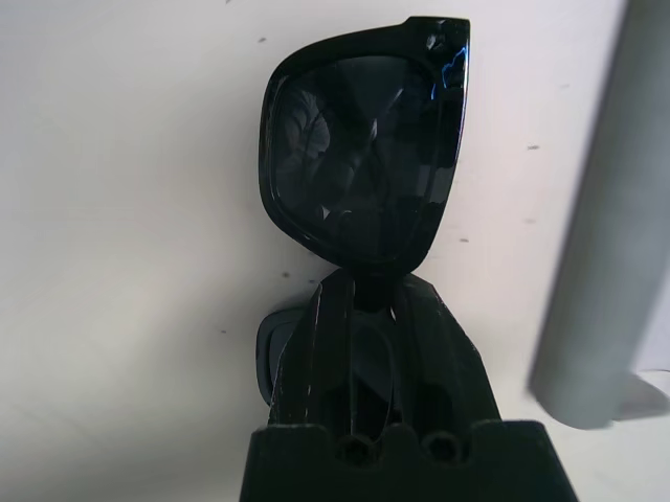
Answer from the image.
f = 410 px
How far is the surface at (343,412) from where the picture was taken? Estimated at 7.9 cm.
is the black sunglasses at (361,157) closer than 6.1 cm to the camera
Yes or no? no
I'd like the distance from the camera to the surface at (561,129). 13.6 cm from the camera.
Give me the depth of the surface at (456,72). Somewhere near 9.5 cm.
I want to know how far the surface at (150,163) is from the camera. About 11.7 cm.
closer to camera: the surface at (46,119) or the surface at (206,417)? The surface at (46,119), by the look of it.
How far off is the black sunglasses at (361,157) from the surface at (150,163)? 6.0 cm or so.
